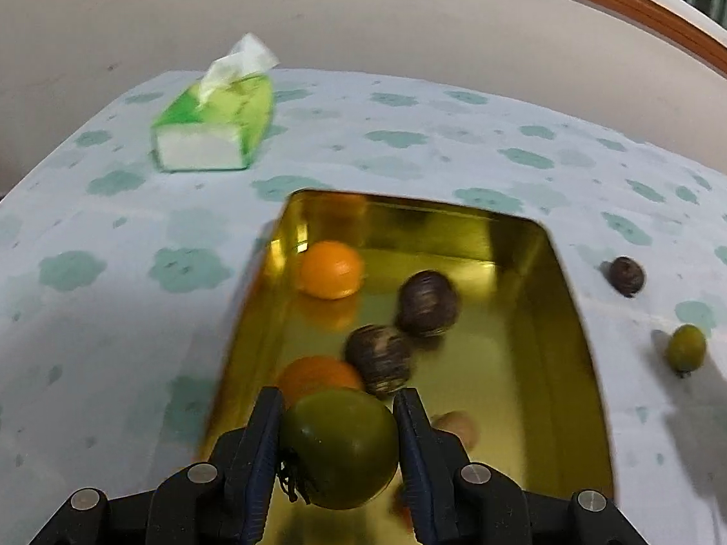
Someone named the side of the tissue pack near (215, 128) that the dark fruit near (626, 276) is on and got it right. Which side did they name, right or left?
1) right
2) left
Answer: 1) right
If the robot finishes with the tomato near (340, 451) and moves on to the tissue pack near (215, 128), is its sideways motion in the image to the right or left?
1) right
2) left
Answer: 2) left
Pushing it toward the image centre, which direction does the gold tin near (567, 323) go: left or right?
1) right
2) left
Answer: 2) left
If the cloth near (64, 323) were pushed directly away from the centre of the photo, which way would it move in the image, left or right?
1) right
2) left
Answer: 2) left
